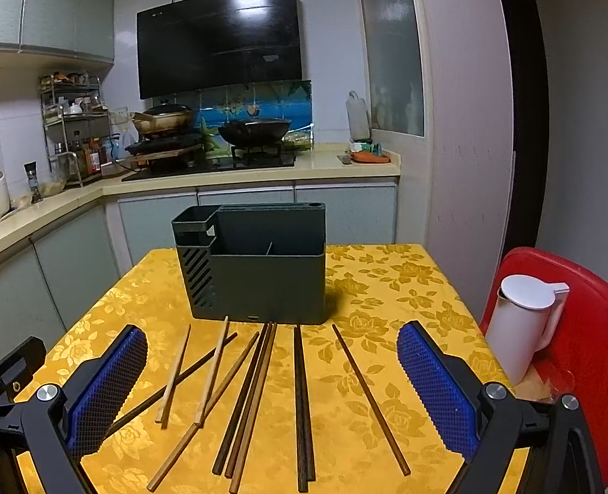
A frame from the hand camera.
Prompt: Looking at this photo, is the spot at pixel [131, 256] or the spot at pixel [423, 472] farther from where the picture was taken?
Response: The more distant is the spot at pixel [131, 256].

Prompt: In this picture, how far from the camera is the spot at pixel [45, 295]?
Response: Its depth is about 74.5 cm.

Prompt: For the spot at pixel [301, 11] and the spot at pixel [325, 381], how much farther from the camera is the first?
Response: 94.7 cm farther.

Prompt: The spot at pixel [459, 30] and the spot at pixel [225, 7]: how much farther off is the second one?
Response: 50.7 cm behind.

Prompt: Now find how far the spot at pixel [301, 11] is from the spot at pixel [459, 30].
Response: It's about 100.1 cm.

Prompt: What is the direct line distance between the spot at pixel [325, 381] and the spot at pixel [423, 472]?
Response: Just about 16.4 cm.

